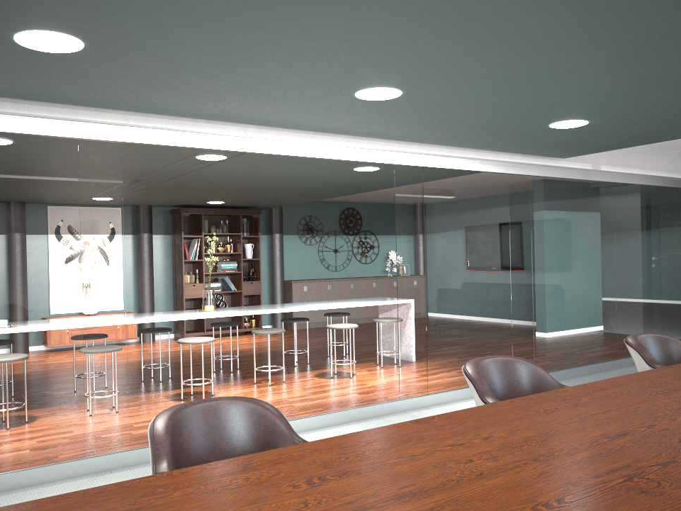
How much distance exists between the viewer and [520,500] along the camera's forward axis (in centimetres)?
119

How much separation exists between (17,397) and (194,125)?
181 centimetres

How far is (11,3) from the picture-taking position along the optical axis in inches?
80.9

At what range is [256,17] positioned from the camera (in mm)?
2226

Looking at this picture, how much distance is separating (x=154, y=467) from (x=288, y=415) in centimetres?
320

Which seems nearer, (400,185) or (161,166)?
(400,185)

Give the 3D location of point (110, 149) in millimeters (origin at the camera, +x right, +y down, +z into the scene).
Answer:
(-1324, -607, 3614)

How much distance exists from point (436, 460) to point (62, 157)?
286 cm

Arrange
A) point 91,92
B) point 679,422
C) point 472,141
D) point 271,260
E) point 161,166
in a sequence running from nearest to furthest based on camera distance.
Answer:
point 679,422, point 91,92, point 472,141, point 161,166, point 271,260

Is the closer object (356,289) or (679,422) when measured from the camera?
(679,422)

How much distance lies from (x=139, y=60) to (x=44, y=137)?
1.07 meters

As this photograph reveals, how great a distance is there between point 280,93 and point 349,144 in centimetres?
123

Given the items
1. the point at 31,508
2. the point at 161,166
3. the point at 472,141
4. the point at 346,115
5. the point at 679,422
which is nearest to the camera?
the point at 31,508

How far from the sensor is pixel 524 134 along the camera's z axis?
451cm

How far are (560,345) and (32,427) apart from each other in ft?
14.6

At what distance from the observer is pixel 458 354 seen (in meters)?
5.11

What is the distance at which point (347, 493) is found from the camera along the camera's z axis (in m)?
1.25

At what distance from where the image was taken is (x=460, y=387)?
5110 mm

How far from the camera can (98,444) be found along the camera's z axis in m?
3.55

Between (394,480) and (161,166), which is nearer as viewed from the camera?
(394,480)

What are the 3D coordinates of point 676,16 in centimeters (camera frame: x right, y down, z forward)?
(123, -88, 232)

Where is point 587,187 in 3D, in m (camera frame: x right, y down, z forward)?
(2.39, -0.66, 6.09)

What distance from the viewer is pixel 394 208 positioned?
40.2ft
